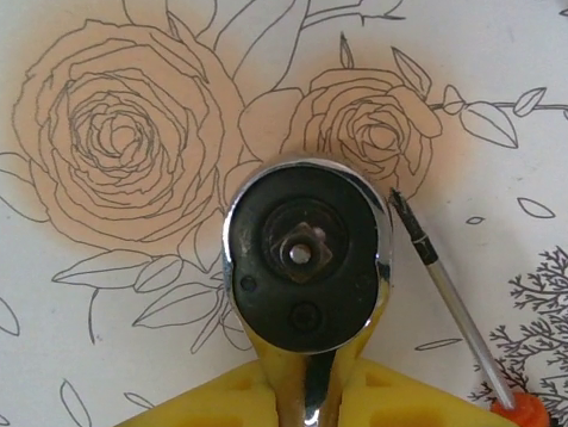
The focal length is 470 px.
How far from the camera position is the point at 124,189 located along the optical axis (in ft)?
0.28

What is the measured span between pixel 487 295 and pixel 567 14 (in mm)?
51

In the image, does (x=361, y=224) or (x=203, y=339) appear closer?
(x=361, y=224)

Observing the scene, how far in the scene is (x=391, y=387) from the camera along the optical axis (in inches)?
3.04

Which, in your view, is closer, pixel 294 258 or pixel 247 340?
pixel 294 258

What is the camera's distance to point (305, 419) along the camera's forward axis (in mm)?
84

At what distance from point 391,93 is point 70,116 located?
5.6 cm

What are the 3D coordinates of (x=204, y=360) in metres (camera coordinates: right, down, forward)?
(-0.016, 0.029, 0.094)

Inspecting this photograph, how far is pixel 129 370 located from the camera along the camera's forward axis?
0.10 meters

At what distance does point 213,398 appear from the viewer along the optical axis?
75 mm

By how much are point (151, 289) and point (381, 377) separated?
0.05 m

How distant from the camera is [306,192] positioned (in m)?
0.07

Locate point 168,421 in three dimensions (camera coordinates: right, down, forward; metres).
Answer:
(-0.017, 0.030, 0.069)

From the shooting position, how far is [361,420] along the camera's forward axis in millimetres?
68

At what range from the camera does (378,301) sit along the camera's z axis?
0.233 ft

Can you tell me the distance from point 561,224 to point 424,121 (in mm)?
33

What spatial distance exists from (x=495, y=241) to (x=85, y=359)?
84 mm

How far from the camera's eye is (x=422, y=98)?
79 mm

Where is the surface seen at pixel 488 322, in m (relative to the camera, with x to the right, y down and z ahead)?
(0.040, 0.021, 0.090)

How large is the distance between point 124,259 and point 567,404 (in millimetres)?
95
